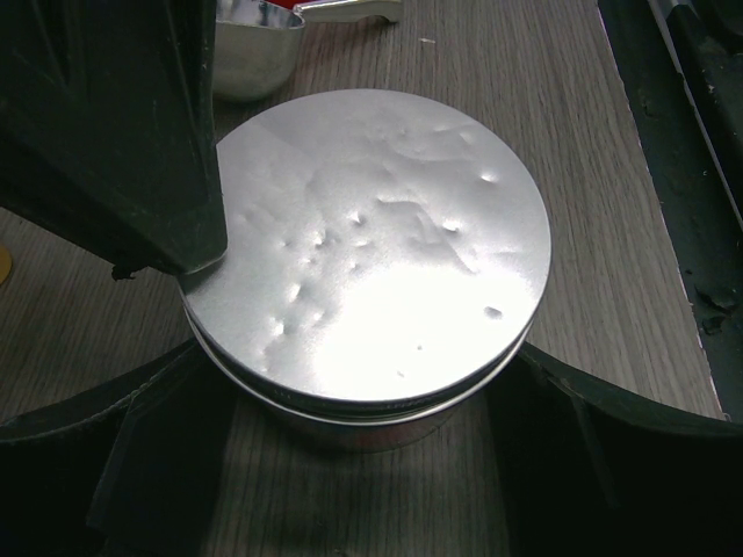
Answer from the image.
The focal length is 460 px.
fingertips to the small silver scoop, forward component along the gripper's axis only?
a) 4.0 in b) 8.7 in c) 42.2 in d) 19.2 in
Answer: a
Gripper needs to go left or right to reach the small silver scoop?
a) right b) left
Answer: b
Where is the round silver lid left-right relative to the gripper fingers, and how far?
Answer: Right: 0.2 in
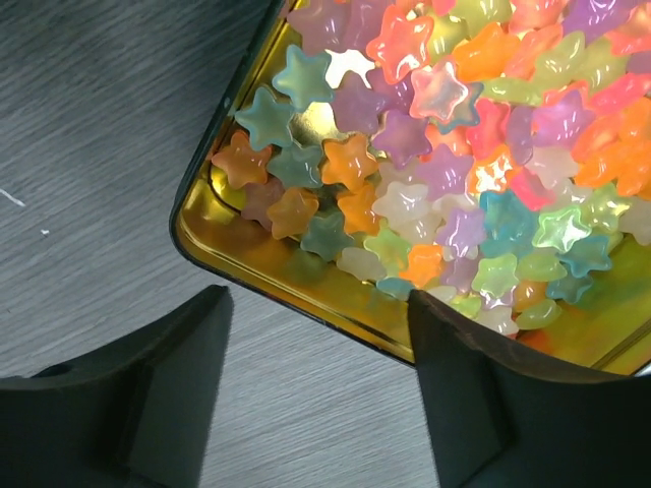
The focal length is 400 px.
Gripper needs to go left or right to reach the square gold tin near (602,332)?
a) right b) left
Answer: a
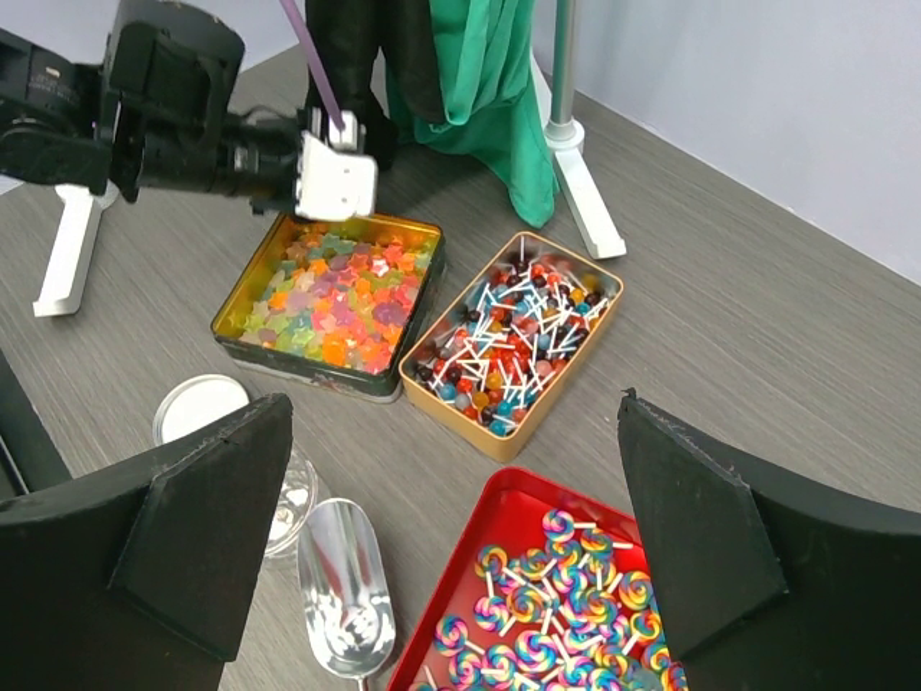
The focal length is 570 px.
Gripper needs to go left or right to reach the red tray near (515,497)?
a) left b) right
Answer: b
